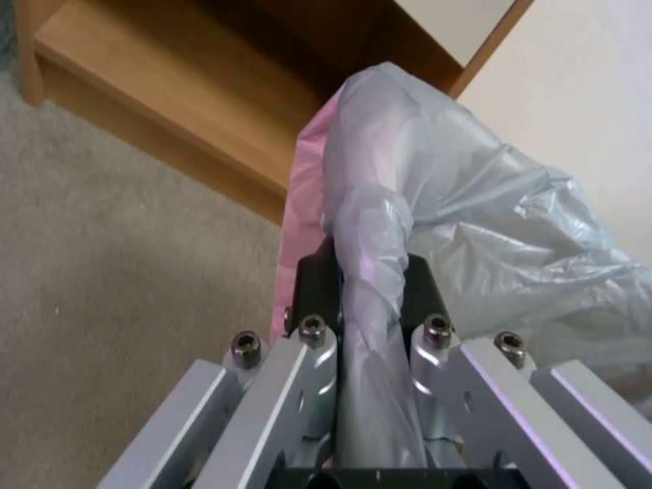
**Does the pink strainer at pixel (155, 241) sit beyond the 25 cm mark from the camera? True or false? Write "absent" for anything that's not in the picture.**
absent

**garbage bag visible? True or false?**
True.

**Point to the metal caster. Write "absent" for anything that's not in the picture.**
absent

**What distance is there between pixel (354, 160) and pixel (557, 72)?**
73 cm.

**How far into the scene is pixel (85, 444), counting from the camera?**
28 cm.

